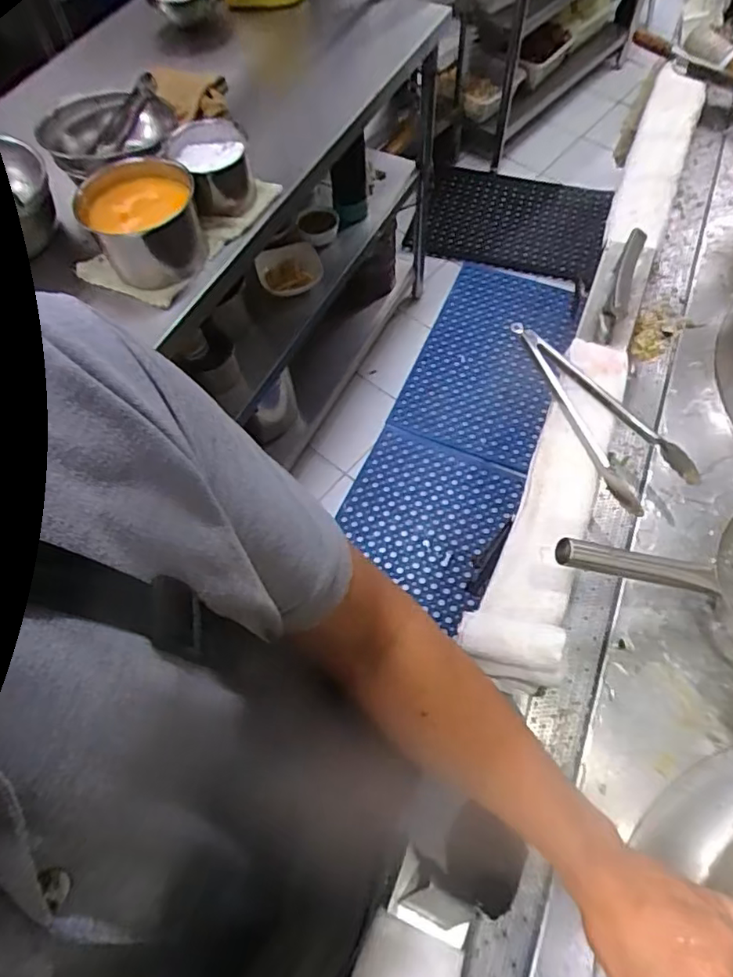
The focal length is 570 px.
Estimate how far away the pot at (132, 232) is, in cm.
89.1
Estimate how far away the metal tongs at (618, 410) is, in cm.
82.8
